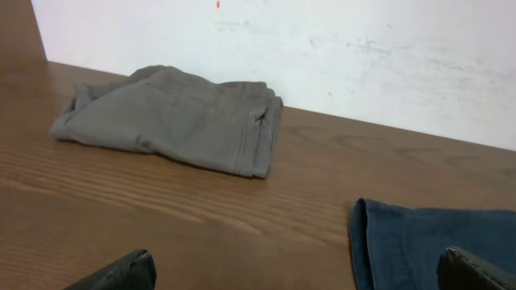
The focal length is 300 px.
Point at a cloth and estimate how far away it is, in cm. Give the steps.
Position in the image: (169, 114)
Endpoints: (75, 93), (276, 133)
Apparent size = sqrt((276 - 75)**2 + (133 - 93)**2) = 205 px
Actual size ~ 29.0 cm
Depth = focal length * actual size / apparent size = 300 * 29.0 / 205 = 42.4 cm
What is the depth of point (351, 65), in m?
0.541
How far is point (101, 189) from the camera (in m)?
0.329
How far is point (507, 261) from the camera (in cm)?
33.6
